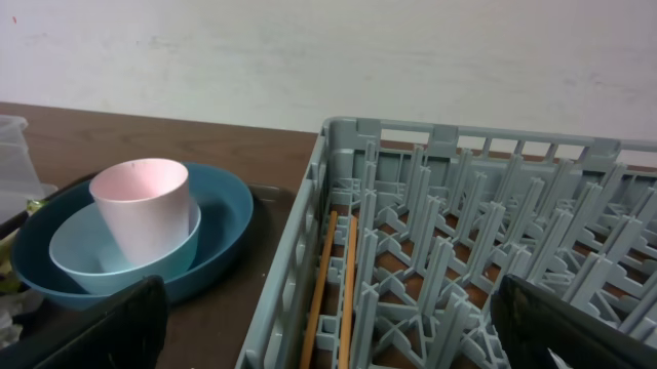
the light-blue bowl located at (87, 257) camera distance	0.290 meters
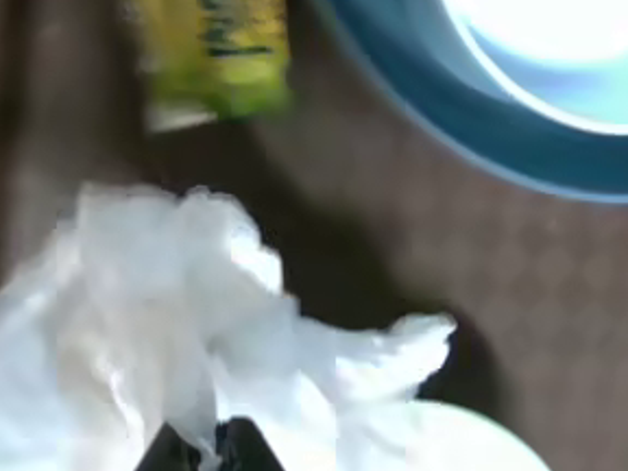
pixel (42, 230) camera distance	0.204 meters
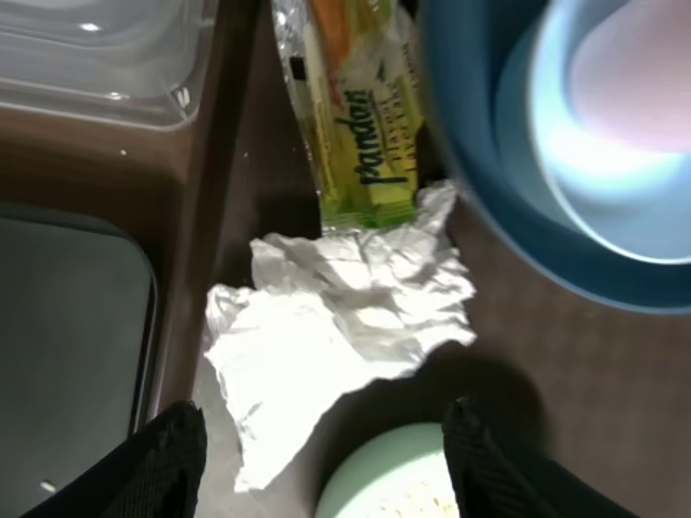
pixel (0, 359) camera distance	0.177 meters
